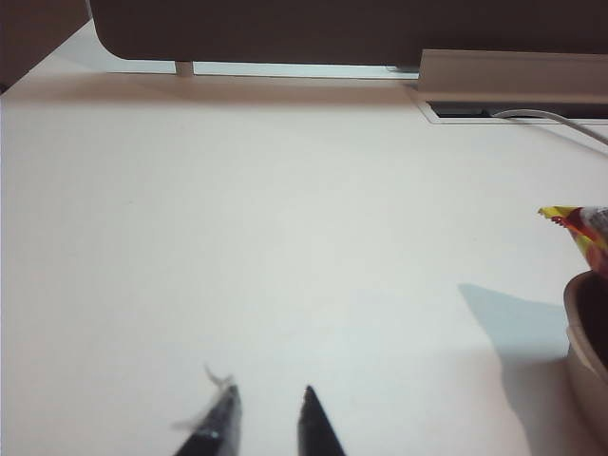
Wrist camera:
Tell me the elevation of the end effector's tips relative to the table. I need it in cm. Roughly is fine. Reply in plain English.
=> The tips are 12 cm up.
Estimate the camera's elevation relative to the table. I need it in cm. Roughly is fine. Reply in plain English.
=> It's 20 cm up.
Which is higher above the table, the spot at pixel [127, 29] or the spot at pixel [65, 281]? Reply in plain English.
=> The spot at pixel [127, 29] is higher.
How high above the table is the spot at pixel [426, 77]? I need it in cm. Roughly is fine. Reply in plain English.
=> Its height is 2 cm.
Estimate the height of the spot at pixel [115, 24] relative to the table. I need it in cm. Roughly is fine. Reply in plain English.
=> It's 6 cm up.
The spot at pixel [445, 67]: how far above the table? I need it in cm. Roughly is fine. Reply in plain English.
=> Its height is 3 cm.
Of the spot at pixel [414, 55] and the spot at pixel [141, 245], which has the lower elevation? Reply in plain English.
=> It's the spot at pixel [141, 245].
